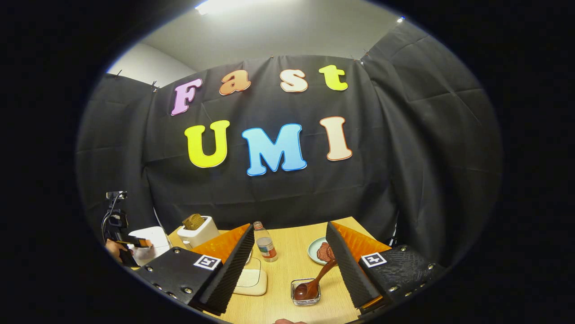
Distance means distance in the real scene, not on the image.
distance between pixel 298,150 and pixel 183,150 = 0.761 metres
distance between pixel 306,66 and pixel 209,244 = 1.285 metres
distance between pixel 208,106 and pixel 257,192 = 0.734 metres
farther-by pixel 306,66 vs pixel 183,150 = 0.138 metres
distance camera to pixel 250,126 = 0.857 metres
